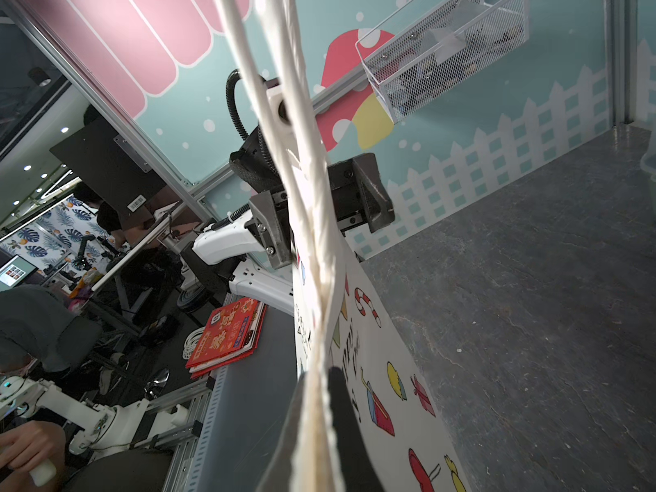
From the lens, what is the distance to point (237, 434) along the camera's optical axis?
0.65 m

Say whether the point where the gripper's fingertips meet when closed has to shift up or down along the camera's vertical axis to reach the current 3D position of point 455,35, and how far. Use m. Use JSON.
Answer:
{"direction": "up", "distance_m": 0.382}

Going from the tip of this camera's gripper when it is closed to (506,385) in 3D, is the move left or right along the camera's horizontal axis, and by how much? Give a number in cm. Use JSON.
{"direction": "right", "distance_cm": 28.2}

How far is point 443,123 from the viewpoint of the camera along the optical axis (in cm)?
68.3

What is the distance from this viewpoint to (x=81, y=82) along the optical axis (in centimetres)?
57.5

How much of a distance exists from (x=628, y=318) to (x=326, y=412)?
566mm

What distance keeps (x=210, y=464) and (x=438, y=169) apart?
2.889 feet

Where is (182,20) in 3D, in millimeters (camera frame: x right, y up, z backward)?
(-300, 434, -545)

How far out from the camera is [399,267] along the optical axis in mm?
738

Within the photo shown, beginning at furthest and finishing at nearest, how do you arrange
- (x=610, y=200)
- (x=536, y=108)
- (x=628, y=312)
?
(x=536, y=108) → (x=610, y=200) → (x=628, y=312)

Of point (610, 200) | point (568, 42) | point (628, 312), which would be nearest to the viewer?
point (628, 312)

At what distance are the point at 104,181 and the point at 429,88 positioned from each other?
84.2 centimetres

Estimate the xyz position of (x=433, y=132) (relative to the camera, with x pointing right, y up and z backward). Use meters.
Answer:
(0.263, 0.268, -0.694)

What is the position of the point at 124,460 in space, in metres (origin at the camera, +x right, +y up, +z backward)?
(-0.545, -0.533, -0.733)

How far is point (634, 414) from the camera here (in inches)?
14.14

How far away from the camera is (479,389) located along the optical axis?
461mm

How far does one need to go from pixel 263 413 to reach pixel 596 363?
626 mm

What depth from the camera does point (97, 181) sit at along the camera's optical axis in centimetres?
72.5

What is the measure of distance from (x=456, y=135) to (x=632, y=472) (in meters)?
0.62

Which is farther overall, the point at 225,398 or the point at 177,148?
the point at 225,398

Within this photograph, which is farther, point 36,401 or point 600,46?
point 36,401

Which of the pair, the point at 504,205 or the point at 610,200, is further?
the point at 504,205

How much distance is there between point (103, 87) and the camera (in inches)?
23.51

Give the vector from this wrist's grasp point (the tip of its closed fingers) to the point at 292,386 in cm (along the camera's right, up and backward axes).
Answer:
(-8.2, -26.1, -56.3)

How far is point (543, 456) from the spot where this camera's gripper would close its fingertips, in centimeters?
45.0

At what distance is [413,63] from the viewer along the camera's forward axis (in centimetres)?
46.9

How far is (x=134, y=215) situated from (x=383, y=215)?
840mm
